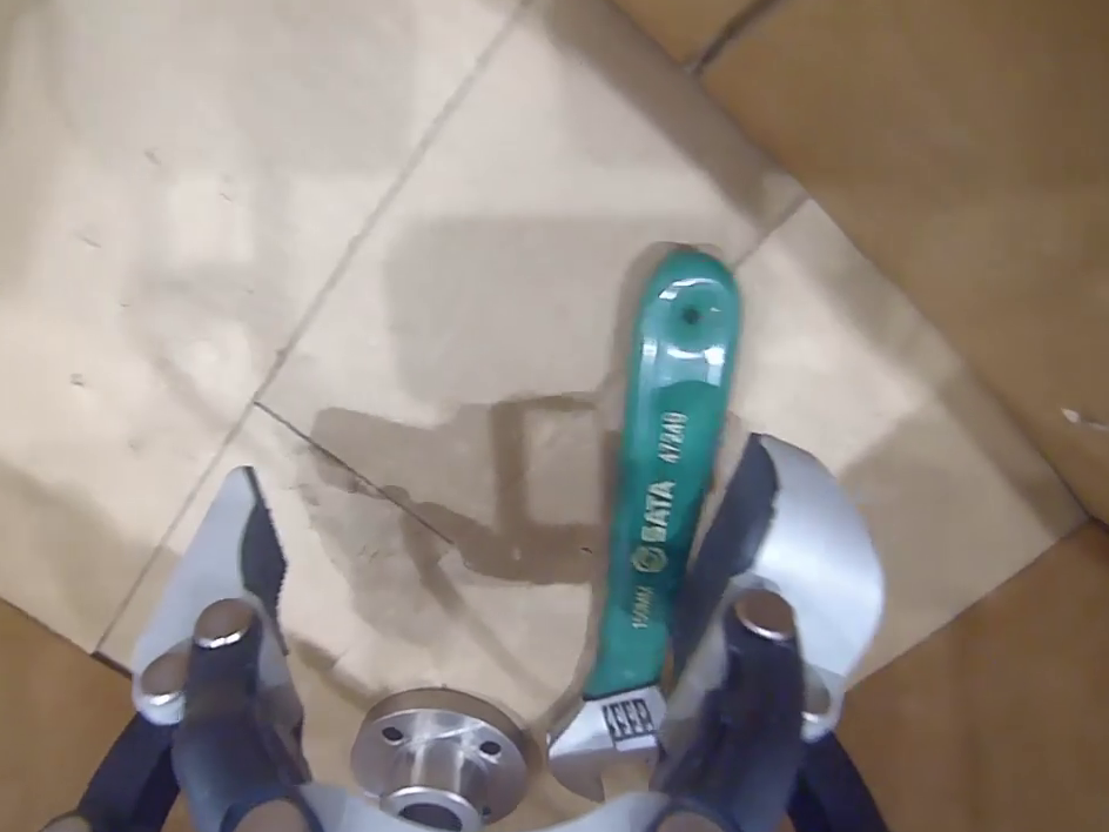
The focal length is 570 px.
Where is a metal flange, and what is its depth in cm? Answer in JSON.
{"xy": [441, 758], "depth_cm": 16.8}
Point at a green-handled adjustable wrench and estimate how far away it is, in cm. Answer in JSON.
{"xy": [686, 331], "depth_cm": 11.1}
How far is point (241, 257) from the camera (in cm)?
12.4
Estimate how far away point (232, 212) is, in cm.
12.0
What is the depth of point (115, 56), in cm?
10.8
